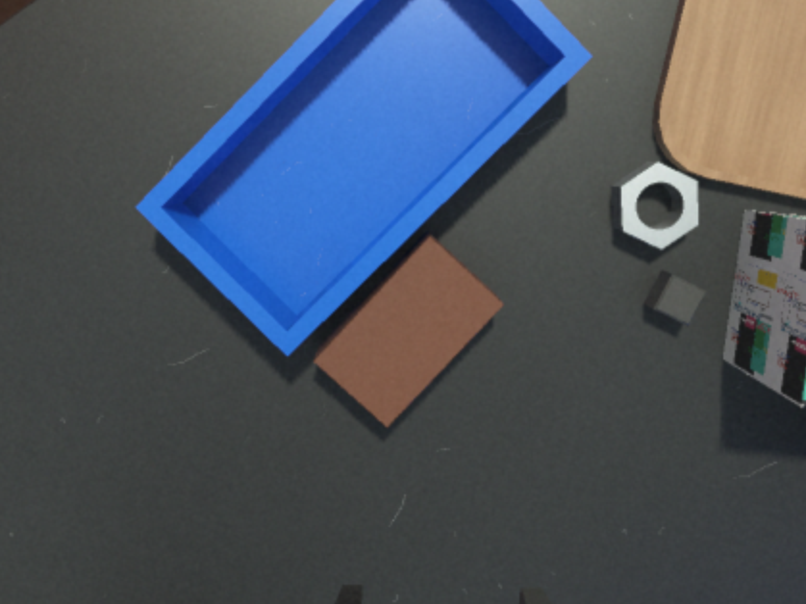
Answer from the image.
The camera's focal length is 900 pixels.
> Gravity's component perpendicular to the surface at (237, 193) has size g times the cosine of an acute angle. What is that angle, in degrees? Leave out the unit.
0
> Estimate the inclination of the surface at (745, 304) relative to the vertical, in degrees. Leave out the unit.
0
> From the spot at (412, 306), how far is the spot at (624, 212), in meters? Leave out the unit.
0.119
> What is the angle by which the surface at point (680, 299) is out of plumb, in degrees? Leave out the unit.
90
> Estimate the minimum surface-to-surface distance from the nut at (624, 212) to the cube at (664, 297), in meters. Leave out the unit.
0.014
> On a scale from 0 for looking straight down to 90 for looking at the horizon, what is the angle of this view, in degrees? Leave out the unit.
9
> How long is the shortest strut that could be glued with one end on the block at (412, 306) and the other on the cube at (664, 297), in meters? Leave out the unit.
0.079
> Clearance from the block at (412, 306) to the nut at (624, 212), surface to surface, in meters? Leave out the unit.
0.072
